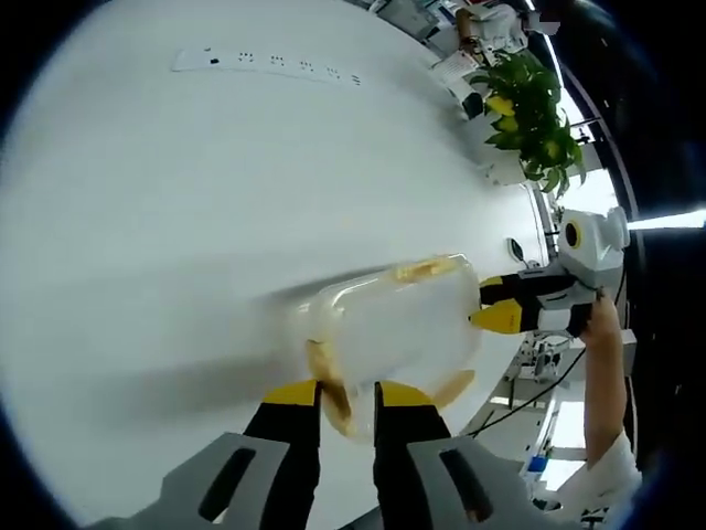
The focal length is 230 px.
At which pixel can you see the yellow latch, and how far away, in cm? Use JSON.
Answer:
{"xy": [332, 387], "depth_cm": 10.7}

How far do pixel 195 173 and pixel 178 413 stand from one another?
0.602ft

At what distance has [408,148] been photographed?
0.305 metres

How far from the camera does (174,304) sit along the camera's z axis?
0.420 ft

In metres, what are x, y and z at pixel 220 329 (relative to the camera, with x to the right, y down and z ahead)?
(-0.091, 0.040, 0.145)

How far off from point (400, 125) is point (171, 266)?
0.355m

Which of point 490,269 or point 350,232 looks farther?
point 490,269

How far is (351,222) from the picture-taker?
0.223 meters

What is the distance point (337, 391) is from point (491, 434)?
9.076ft

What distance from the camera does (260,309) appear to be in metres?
0.165

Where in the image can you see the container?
(391, 331)

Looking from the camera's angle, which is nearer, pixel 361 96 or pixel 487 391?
pixel 361 96

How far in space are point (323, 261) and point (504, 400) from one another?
3.300 meters

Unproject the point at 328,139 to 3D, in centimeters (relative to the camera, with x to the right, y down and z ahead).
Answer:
(-2.2, -14.3, 22.1)

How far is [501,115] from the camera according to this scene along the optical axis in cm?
31.2

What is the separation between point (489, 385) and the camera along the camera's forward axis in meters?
0.378

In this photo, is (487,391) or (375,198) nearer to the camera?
(375,198)

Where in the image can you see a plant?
(535, 110)

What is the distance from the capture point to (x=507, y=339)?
45.5 centimetres

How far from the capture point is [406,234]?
269 mm
